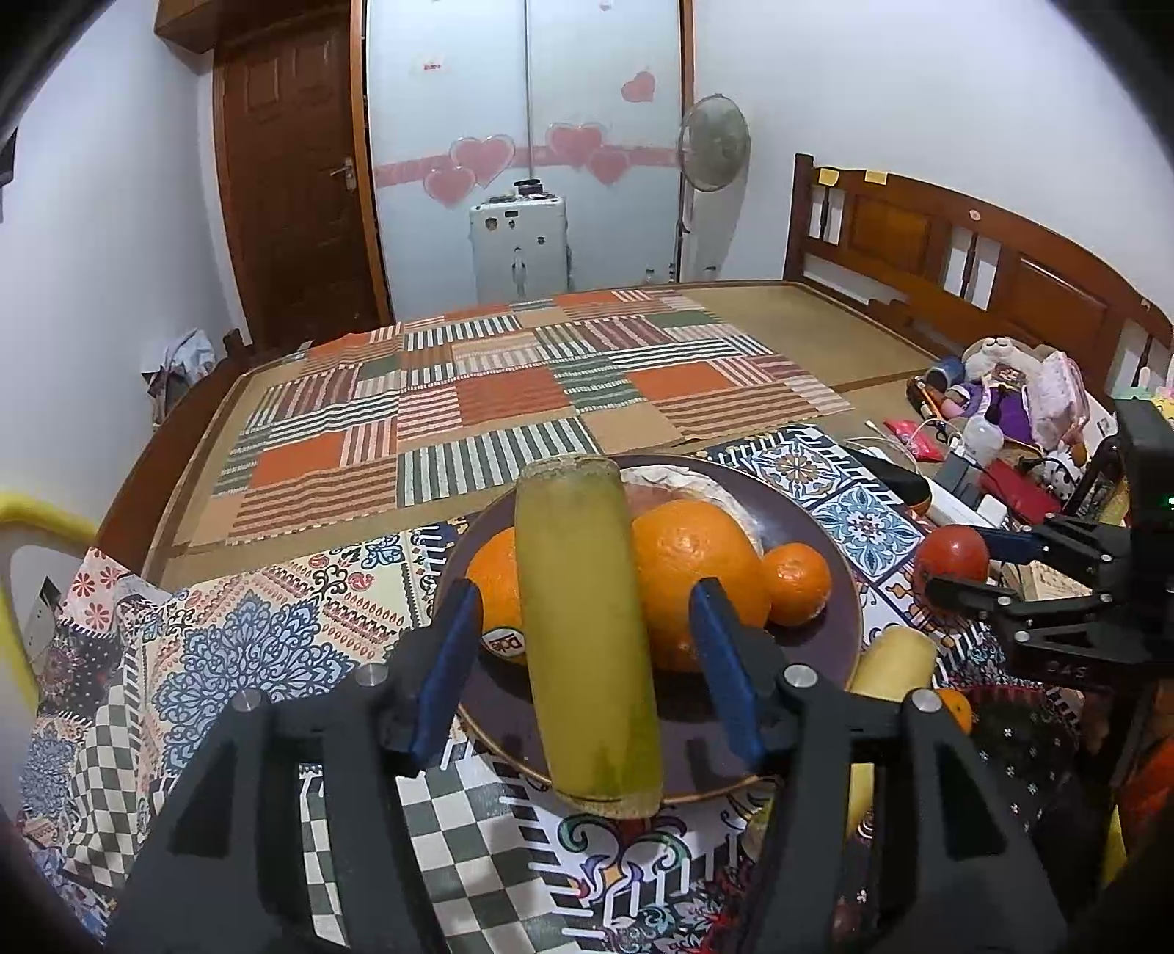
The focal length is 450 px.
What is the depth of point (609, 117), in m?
1.580
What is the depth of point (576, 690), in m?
0.114
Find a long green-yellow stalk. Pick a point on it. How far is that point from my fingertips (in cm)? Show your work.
Where the fingertips would meet: at (587, 590), depth ≈ 13.1 cm
Long green-yellow stalk: at (584, 632), depth ≈ 11.9 cm
Forward = object depth − fingertip depth = 11.9 − 13.1 = -1.2 cm
Right of the fingertips ≈ -0.1 cm
Down from the fingertips ≈ 0.9 cm
Straight-line distance = √(forward² + right² + down²) = √((-1.2)² + (-0.1)² + 0.9²) = 1.5 cm
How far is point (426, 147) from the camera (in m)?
1.437
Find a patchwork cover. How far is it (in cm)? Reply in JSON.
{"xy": [514, 390], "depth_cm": 78.4}
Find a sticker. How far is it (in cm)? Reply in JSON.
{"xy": [502, 641], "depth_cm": 15.4}
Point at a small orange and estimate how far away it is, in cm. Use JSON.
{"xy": [797, 584], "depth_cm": 16.9}
